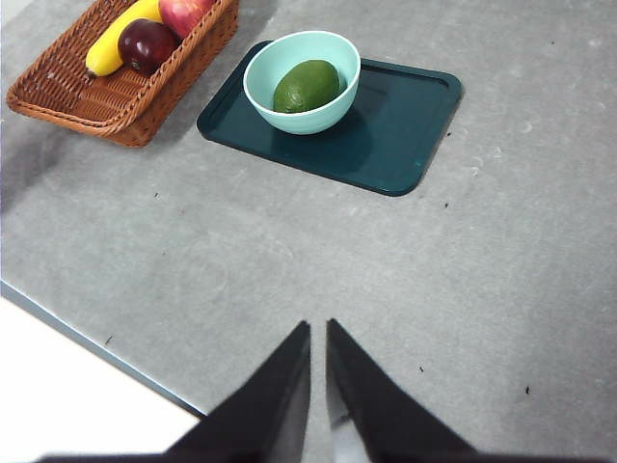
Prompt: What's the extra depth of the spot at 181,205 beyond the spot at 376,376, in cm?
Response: 36.6 cm

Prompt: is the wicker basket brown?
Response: yes, it's brown

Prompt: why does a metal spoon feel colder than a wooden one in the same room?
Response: metal conducts heat away from your hand faster than wood does.

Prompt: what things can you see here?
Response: a wicker basket with a banana, a dark purple fruit and a red fruit, plus a dark tray and a light teal bowl with an avocado in it, all on a grey surface.

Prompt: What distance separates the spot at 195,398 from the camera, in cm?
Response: 35.2 cm

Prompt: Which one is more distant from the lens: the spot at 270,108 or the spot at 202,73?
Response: the spot at 202,73

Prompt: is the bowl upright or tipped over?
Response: the bowl is sitting upright.

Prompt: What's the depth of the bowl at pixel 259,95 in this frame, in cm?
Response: 45.1 cm

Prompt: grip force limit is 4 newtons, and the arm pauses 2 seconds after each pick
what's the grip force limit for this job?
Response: 4 newtons

